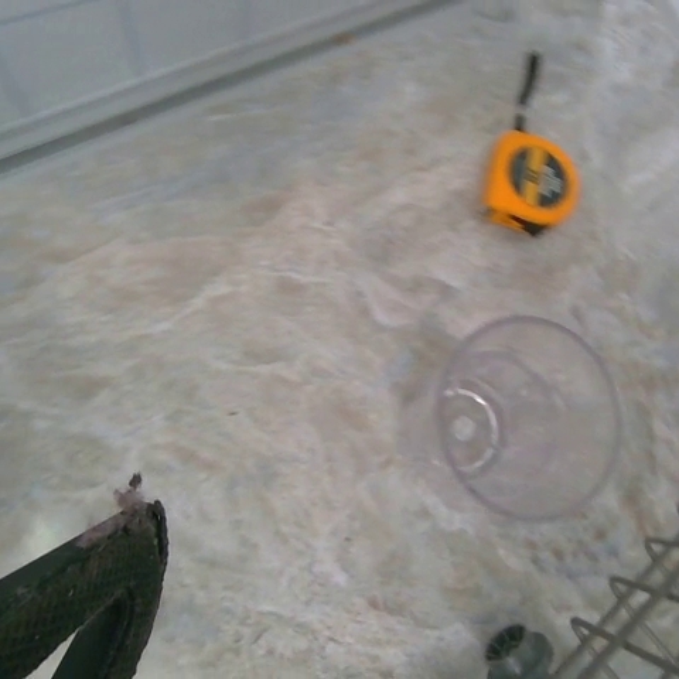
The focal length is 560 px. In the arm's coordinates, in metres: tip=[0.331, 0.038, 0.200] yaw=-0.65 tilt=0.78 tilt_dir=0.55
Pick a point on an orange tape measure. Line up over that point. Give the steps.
Orange tape measure: at (532, 180)
Where the gripper would land: (298, 494)
Gap right in the picture ≈ 0.130 m
Gap up in the picture ≈ 0.183 m
Picture right, in the arm's axes = (cos(yaw), sin(yaw)) = (cos(-0.65), sin(-0.65)) = (0.796, -0.605)
Picture up, in the arm's axes = (-sin(yaw), cos(yaw)) = (0.605, 0.796)
Move = gap right × picture right + gap up × picture up = 0.130 × (0.796, -0.605) + 0.183 × (0.605, 0.796) = (0.214, 0.067) m
New position = tip + move = (0.331, 0.038) + (0.214, 0.067) = (0.545, 0.105) m
Length of the move = √(0.214² + 0.067²) = 0.224 m
Lined up already (within 0.02 m)? 0.224 ≥ 0.02, so no
